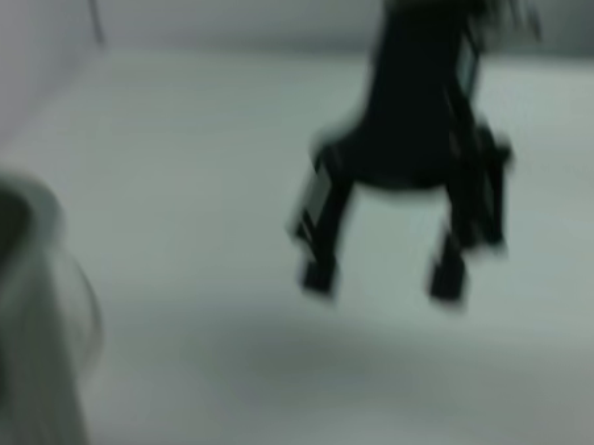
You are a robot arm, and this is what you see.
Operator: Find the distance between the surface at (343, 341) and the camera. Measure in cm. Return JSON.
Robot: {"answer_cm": 47.4}
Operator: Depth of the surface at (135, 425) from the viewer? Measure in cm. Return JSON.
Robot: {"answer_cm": 42.9}
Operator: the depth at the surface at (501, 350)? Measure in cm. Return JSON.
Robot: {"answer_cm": 46.6}
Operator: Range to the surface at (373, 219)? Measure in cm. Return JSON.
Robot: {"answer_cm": 56.6}
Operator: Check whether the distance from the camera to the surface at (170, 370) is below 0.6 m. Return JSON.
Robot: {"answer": true}
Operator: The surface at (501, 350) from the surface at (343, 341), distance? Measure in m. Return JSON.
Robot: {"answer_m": 0.090}
